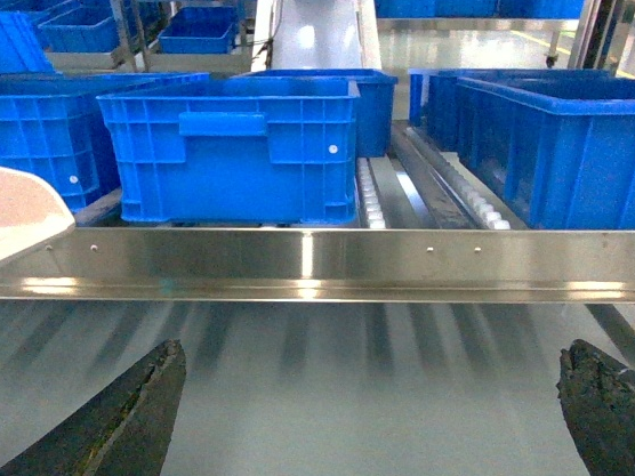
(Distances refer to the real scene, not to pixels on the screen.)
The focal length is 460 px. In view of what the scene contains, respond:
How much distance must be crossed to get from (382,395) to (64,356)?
0.67 meters

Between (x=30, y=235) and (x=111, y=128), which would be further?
(x=111, y=128)

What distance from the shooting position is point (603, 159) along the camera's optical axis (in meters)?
0.54

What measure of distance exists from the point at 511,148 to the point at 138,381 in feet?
2.24

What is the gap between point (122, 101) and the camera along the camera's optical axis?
1.802 ft

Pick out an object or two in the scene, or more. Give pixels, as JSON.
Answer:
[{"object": "shelf", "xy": [320, 260]}]

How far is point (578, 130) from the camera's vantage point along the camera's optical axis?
52.8cm

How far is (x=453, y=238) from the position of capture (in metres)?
0.54

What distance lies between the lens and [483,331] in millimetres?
1068

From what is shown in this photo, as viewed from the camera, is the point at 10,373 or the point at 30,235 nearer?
the point at 30,235

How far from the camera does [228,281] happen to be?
568 millimetres

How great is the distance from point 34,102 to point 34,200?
38.9 cm

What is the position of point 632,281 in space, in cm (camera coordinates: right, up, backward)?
(38.3, -5.3, -54.6)

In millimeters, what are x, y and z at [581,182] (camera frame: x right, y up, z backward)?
(320, 68, -550)

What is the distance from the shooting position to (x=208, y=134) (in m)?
0.54

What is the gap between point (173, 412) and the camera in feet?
0.31

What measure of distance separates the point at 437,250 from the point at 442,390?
452 millimetres

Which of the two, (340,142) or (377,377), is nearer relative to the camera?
(340,142)
